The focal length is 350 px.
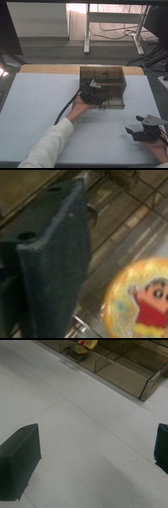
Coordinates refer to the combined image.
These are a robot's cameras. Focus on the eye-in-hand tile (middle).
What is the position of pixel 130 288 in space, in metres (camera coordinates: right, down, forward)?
(0.021, 0.016, 0.162)

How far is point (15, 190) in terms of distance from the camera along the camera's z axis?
0.10 meters

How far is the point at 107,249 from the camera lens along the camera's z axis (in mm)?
175

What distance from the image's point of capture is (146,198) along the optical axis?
187 mm

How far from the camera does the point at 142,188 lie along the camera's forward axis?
18.8cm

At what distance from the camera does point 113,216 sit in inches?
7.17

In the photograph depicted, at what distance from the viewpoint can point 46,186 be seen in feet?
0.34

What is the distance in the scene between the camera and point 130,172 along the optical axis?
13.8cm

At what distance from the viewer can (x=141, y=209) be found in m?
0.18

